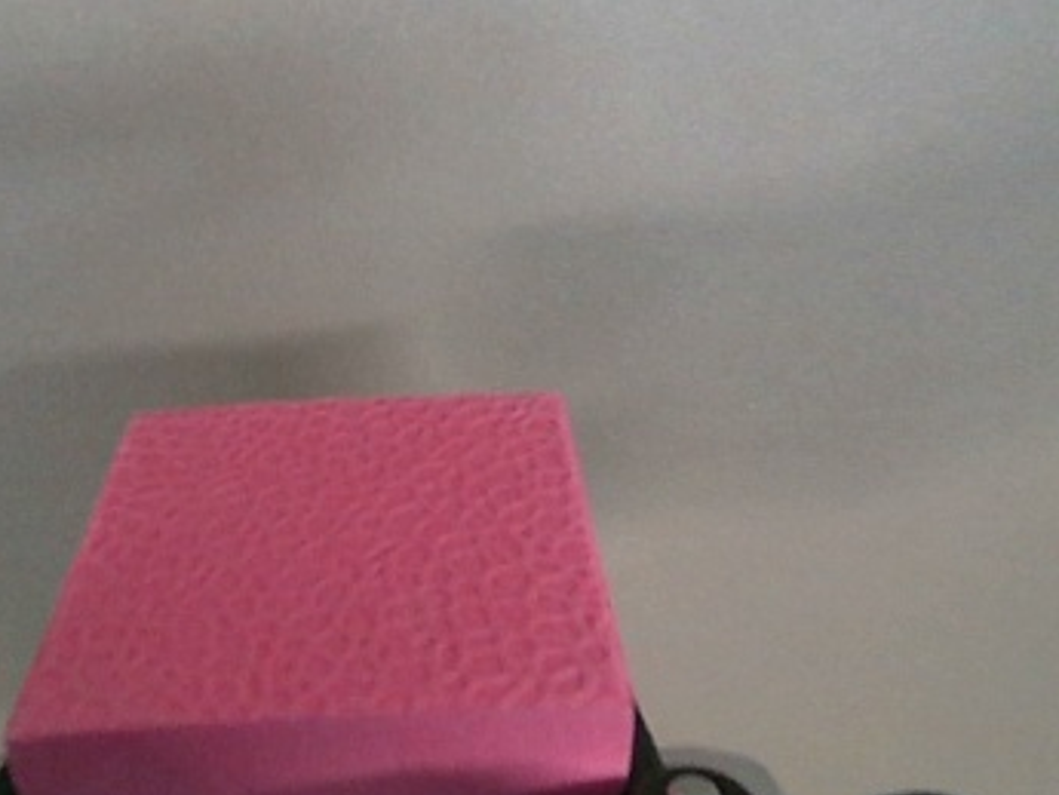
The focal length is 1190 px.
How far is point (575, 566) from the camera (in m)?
0.13
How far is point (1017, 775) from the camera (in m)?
0.27
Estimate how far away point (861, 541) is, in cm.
25.6
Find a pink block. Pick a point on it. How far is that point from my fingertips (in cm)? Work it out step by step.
Where the fingertips would meet: at (353, 676), depth ≈ 16.4 cm
Pink block: at (323, 722), depth ≈ 10.9 cm
Forward = object depth − fingertip depth = 10.9 − 16.4 = -5.5 cm
Right of the fingertips ≈ 0.1 cm
Down from the fingertips ≈ -1.6 cm
Straight-line distance = √(forward² + right² + down²) = √((-5.5)² + 0.1² + (-1.6)²) = 5.7 cm
